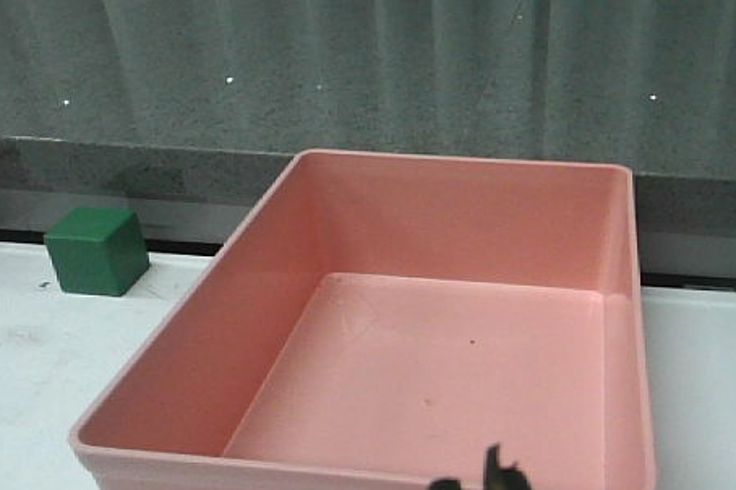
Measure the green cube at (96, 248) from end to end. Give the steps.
True size ≈ 6.4 cm
Edge pixels: (96, 208), (96, 292)
Apparent size = 292 - 208 = 84 px
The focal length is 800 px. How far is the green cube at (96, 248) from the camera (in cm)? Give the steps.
Distance = focal length · true size / apparent size = 800 · 6.4 / 84 = 61.0 cm
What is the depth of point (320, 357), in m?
0.53
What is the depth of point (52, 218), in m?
0.66
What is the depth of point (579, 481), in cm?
44.1
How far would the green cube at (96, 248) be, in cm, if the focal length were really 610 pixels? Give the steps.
Distance = focal length · true size / apparent size = 610 · 6.4 / 84 = 46.5 cm
